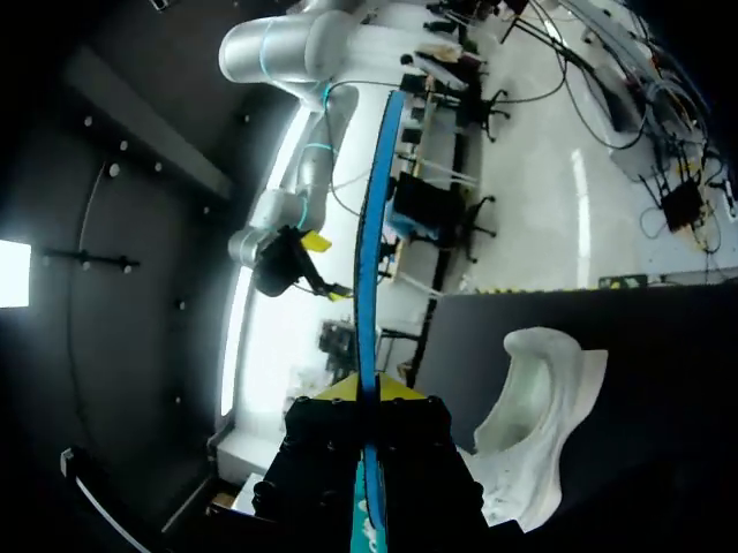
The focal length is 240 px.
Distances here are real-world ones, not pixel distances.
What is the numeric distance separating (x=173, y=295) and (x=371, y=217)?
3309 millimetres

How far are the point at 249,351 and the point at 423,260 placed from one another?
2739 mm

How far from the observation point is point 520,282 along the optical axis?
1.44 m

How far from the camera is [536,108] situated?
126.0 centimetres

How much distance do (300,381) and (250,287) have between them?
4.823ft

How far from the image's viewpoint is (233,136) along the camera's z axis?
2575mm

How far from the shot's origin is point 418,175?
259.4cm

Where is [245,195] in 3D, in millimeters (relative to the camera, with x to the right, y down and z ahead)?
(-1708, -1198, 2874)

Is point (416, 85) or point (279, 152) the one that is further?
point (416, 85)

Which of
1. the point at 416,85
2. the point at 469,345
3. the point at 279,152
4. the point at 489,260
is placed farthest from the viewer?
the point at 416,85

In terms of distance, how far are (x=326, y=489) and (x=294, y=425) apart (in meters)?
0.03

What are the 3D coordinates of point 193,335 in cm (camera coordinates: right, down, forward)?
(-249.6, 75.2, 272.6)

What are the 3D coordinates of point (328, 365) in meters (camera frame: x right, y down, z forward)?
(-0.497, 0.992, 2.761)

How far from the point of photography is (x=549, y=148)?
3.846 feet

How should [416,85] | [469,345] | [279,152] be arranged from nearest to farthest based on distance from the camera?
[469,345] → [279,152] → [416,85]

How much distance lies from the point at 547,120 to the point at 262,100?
12.610 feet

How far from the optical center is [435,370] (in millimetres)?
675

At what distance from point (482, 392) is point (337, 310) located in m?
2.74

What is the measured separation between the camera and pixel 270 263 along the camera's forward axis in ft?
1.27

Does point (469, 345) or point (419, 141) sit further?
point (419, 141)

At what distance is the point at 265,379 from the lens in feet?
10.08

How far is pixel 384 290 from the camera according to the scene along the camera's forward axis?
10.196ft
